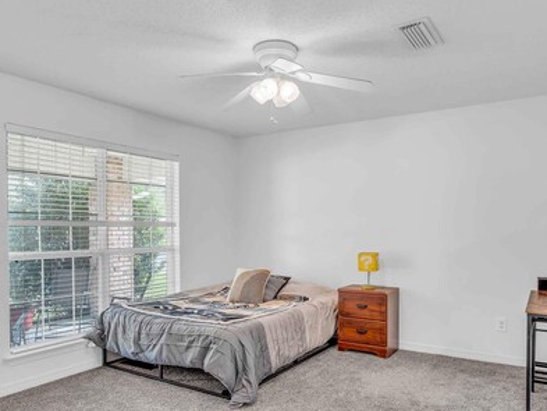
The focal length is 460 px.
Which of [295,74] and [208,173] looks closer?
[295,74]

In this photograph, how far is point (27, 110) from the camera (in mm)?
3813

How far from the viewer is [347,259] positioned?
518 cm

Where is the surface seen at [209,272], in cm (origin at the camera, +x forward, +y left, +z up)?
(555, 78, -82)

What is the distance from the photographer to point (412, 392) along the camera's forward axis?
11.3 feet

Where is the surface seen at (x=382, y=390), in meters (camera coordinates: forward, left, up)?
(3.49, -0.85, -1.46)

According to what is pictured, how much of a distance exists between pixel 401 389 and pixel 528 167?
7.67ft

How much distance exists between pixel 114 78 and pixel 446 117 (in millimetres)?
3110

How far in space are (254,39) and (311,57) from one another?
1.63 feet

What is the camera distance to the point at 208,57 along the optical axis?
324cm

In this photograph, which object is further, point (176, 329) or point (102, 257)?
point (102, 257)

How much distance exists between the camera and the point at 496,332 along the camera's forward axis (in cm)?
425

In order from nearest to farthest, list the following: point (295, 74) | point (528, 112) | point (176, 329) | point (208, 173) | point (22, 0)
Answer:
point (22, 0) < point (295, 74) < point (176, 329) < point (528, 112) < point (208, 173)

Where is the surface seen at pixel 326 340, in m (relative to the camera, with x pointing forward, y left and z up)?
(4.61, -0.54, -1.39)

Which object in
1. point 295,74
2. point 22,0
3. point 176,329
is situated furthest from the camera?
point 176,329

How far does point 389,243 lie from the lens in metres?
4.91

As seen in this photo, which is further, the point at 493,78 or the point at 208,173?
the point at 208,173

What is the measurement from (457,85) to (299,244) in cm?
252

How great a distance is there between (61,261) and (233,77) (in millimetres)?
2168

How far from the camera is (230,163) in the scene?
19.6 feet

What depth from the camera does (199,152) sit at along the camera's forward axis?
5.50m

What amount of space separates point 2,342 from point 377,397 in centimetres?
293

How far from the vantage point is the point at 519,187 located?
13.9 feet
